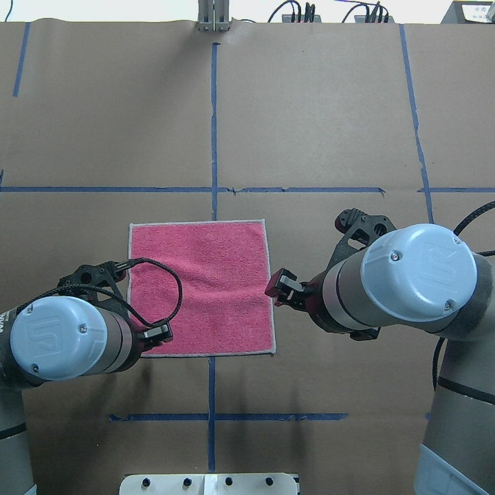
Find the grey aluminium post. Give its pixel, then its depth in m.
(213, 15), 0.989 m
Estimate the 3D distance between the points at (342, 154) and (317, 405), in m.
0.469
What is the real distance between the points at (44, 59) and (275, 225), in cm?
59.1
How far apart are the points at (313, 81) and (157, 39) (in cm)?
34.6
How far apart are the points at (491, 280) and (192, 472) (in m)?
0.526
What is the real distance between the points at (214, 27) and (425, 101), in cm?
46.1
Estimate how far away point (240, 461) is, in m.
0.736
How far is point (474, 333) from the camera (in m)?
0.401
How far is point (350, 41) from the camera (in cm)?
102.6
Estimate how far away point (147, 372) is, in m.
0.783
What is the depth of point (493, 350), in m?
0.395
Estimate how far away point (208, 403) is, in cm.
76.4
